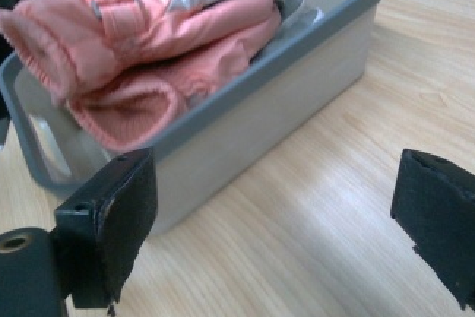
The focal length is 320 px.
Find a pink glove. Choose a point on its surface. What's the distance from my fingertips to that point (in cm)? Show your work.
Where the fingertips would meet: pixel (268, 171), depth ≈ 11.2 cm
Pink glove: pixel (126, 111), depth ≈ 19.2 cm
Ahead = object depth − fingertip depth = 19.2 − 11.2 = 8.0 cm
Right of the fingertips ≈ -8.0 cm
Down from the fingertips ≈ -3.2 cm
Straight-line distance = √(ahead² + right² + down²) = √(8.0² + (-8.0)² + (-3.2)²) = 11.8 cm
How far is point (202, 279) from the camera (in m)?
0.206
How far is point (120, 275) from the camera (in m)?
0.070
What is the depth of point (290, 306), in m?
0.186
